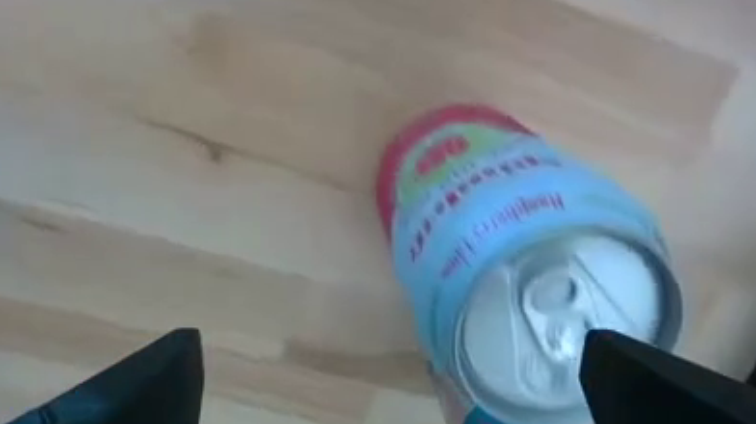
The side of the gripper that the upright can at column 537, row 290 is on is the right.
In the gripper's forward direction, the gap from the tips to the upright can at column 537, row 290 measures 3 cm.
